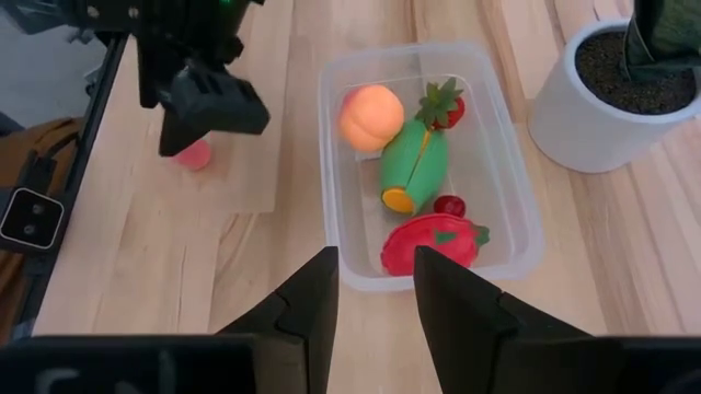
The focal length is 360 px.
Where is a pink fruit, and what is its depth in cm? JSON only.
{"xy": [193, 155], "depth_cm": 31.7}
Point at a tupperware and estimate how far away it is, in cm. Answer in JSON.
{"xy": [498, 195], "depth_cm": 23.1}
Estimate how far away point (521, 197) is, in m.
0.206
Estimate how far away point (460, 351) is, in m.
0.075
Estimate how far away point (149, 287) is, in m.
0.291
